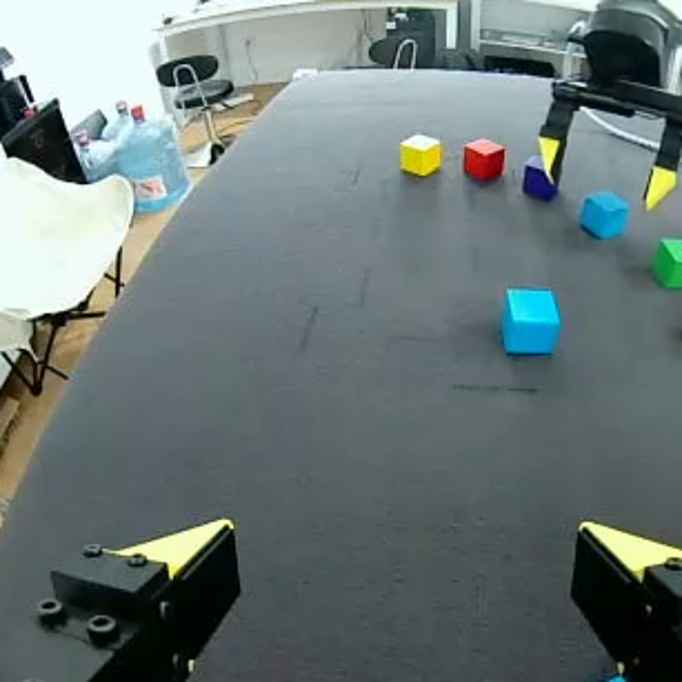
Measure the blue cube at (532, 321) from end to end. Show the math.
Real size ~ 4.2 cm
Endpoints: (532, 289), (532, 354)
Apparent size = 354 - 289 = 65 px
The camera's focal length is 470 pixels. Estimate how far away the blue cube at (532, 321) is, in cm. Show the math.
Distance from the camera = focal length * real size / apparent size = 470 * 4.2 / 65 = 30.4 cm
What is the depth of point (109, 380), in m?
0.29
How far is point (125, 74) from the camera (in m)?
1.94
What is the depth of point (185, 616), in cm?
7.4
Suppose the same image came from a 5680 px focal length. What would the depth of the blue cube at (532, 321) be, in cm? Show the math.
Distance from the camera = focal length * real size / apparent size = 5680 * 4.2 / 65 = 367.0 cm
